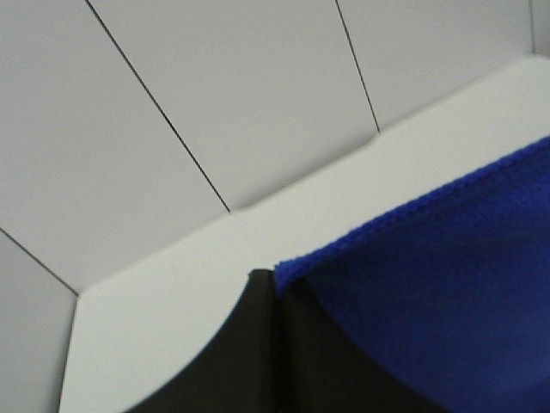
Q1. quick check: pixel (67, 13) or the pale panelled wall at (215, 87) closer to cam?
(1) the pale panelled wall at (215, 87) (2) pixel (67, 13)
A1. 2

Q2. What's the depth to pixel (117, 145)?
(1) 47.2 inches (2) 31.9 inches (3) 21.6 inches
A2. 2

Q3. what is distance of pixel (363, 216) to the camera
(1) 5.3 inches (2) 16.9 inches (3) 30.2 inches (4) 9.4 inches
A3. 3

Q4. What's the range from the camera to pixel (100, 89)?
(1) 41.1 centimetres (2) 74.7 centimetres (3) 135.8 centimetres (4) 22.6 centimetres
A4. 2

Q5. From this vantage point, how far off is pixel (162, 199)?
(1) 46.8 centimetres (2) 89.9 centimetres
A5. 2

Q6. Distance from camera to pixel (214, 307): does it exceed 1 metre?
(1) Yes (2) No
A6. 2

